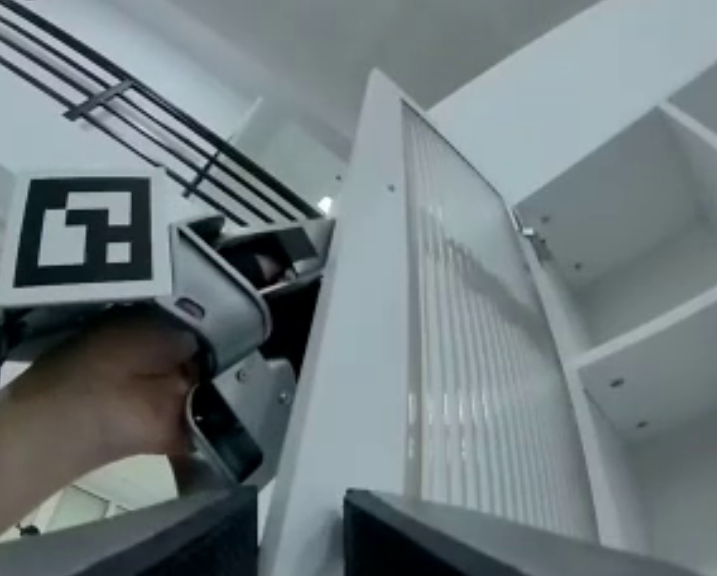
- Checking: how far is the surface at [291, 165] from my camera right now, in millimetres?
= 4091
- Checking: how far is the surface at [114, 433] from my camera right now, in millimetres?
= 132
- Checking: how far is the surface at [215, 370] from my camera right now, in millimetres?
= 139
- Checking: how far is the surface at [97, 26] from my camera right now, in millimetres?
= 2656
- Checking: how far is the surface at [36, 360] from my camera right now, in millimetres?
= 129
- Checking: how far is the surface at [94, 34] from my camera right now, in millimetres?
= 2603
